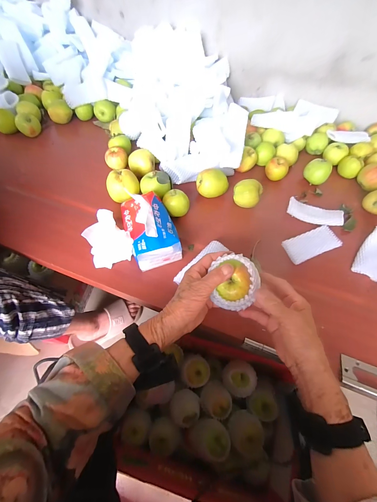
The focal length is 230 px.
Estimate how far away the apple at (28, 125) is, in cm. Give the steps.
Endpoints: (15, 125), (41, 125)
True size ≈ 7.7 cm
Apparent size = 41 − 15 = 26 px
Distance from the camera = focal length × true size ÷ apparent size = 230 × 7.7 ÷ 26 = 68.1 cm
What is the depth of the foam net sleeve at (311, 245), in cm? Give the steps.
Endpoints: (287, 254), (334, 233)
True size ≈ 11.1 cm
Apparent size = √((334 − 287)² + (254 − 233)²) = 51 px
Distance from the camera = focal length × true size ÷ apparent size = 230 × 11.1 ÷ 51 = 50.1 cm
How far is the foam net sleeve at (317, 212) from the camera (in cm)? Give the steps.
Endpoints: (287, 206), (344, 222)
True size ≈ 13.7 cm
Apparent size = √((344 − 287)² + (222 − 206)²) = 59 px
Distance from the camera = focal length × true size ÷ apparent size = 230 × 13.7 ÷ 59 = 53.4 cm
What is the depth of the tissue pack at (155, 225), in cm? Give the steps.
Endpoints: (124, 189), (152, 269)
True size ≈ 17.1 cm
Apparent size = √((152 − 124)² + (269 − 189)²) = 85 px
Distance from the camera = focal length × true size ÷ apparent size = 230 × 17.1 ÷ 85 = 46.3 cm
